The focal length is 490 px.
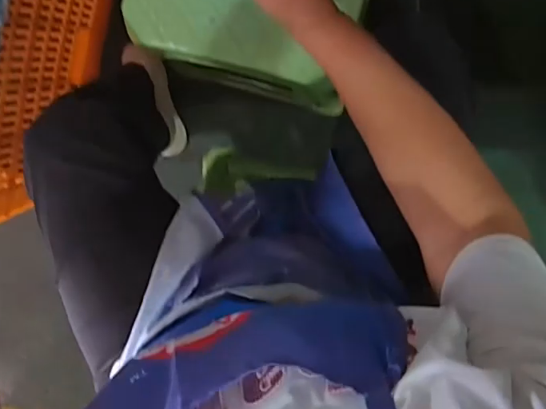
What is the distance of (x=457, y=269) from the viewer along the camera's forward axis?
0.351m

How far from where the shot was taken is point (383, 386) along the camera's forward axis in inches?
9.35

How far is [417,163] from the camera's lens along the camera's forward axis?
1.279ft

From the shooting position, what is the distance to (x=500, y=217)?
0.383 metres

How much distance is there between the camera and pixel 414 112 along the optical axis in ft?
1.274

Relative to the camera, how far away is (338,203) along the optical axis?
51.6 cm

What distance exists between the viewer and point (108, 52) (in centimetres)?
100.5
